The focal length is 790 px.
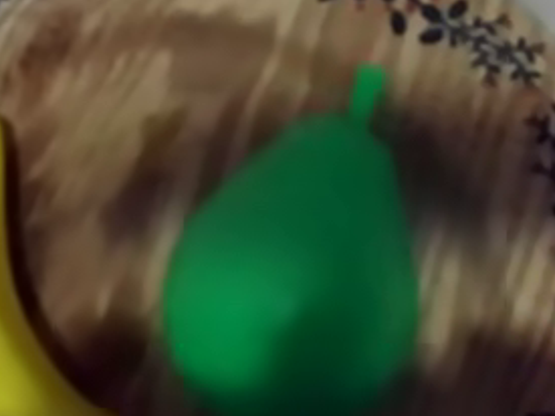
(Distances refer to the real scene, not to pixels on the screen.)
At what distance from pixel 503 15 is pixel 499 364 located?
0.327 feet

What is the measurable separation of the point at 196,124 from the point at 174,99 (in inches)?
0.42

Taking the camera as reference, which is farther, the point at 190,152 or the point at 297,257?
the point at 190,152

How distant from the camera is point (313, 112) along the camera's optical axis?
0.748ft

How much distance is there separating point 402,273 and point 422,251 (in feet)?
0.105

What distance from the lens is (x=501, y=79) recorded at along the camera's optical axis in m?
0.215

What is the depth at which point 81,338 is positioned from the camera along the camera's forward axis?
9.04 inches

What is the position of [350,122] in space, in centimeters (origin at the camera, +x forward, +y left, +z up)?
(20.2, -1.9, 2.2)

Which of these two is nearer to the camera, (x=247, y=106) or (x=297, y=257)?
(x=297, y=257)

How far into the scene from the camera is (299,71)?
9.05 inches

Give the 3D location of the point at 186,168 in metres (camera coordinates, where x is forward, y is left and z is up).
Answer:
(0.233, 0.027, 0.012)

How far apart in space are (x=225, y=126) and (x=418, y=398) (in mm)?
97

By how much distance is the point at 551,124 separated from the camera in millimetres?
210

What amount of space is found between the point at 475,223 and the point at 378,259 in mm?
48

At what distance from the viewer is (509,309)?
207 mm

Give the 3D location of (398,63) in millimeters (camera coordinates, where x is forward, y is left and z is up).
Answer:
(223, -35, 42)

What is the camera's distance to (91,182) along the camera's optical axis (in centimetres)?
23.7

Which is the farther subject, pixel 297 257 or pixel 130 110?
pixel 130 110

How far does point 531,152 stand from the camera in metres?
0.211

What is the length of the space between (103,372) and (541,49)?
0.159 metres

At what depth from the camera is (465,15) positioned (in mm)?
219
